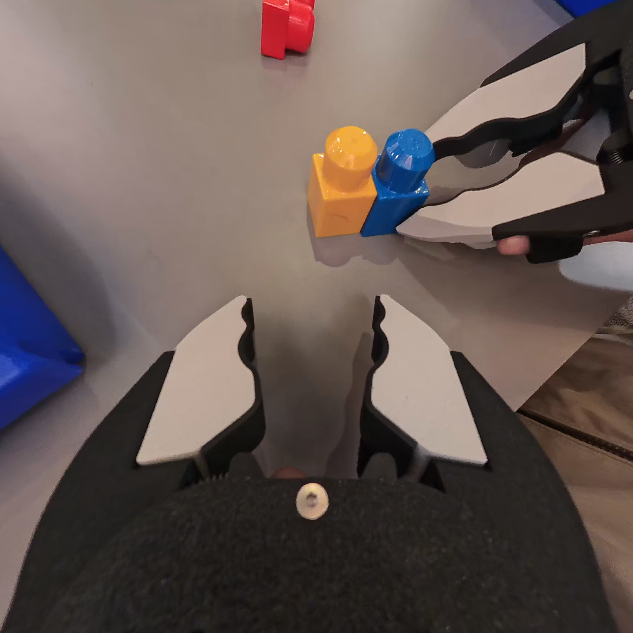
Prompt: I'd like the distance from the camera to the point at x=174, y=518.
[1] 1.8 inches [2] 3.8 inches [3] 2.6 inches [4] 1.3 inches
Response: 1

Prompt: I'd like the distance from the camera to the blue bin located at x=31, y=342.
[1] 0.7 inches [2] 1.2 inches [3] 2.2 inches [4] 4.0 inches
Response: 4

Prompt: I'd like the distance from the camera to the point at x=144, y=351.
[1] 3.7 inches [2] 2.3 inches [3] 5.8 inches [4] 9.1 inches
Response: 3

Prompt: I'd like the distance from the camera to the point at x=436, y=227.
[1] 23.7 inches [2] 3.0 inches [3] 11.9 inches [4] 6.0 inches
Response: 4

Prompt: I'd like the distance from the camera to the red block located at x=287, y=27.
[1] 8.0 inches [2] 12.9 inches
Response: 1

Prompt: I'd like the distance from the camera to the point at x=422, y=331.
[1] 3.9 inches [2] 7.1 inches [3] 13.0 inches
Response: 1

